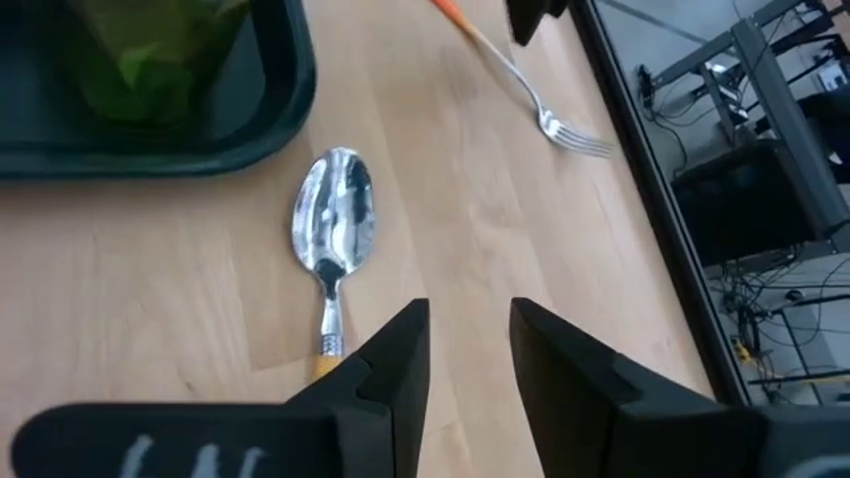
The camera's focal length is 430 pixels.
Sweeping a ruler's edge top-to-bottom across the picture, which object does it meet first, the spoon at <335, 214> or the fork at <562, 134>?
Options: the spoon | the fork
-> the fork
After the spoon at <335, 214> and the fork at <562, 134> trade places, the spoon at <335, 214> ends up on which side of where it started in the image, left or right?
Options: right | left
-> right
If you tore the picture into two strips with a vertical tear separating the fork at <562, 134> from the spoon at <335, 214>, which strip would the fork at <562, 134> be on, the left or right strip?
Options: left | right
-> right
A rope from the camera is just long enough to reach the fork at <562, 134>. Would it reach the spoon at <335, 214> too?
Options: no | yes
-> yes
